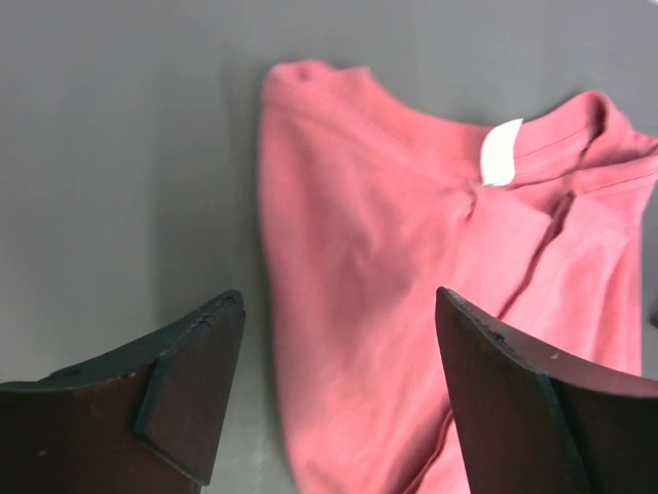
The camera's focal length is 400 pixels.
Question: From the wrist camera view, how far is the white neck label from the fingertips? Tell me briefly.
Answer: Something like 11.3 centimeters.

